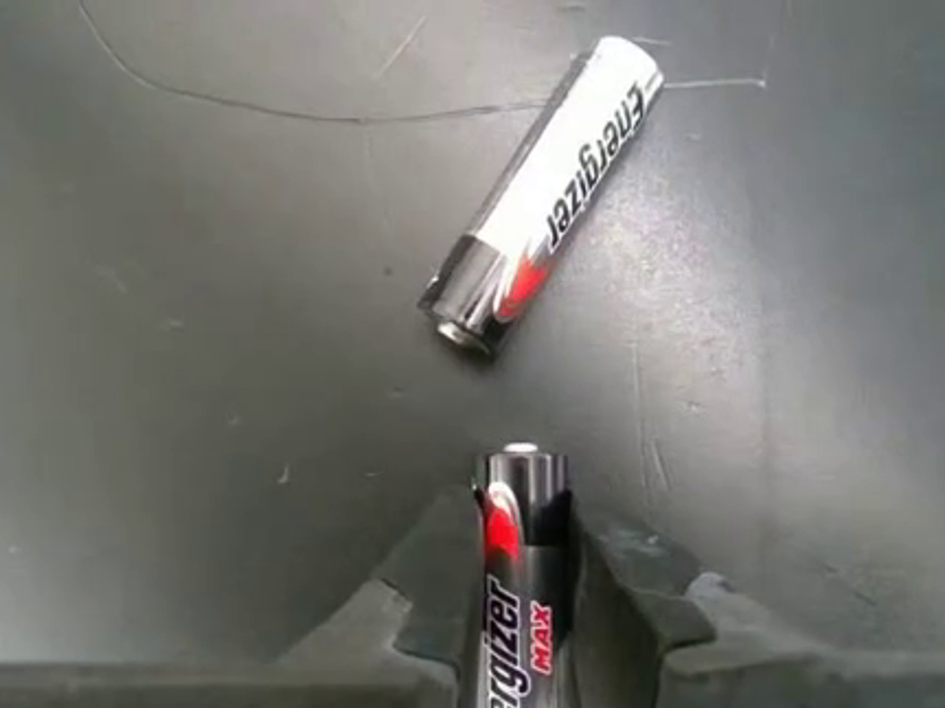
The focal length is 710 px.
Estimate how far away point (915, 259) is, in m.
0.103
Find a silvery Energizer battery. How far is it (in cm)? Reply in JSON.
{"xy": [490, 277], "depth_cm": 9.5}
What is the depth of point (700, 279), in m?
0.106
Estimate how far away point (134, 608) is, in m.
0.114
